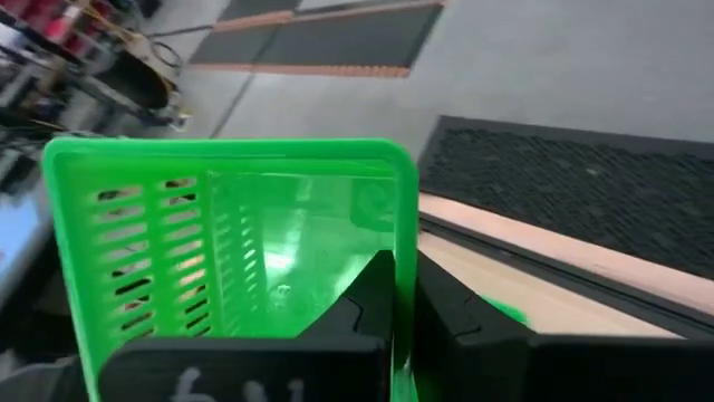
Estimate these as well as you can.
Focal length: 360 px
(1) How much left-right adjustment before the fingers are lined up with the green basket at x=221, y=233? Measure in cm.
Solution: 7.5 centimeters left
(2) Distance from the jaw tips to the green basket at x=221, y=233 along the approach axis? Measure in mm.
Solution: approx. 55 millimeters
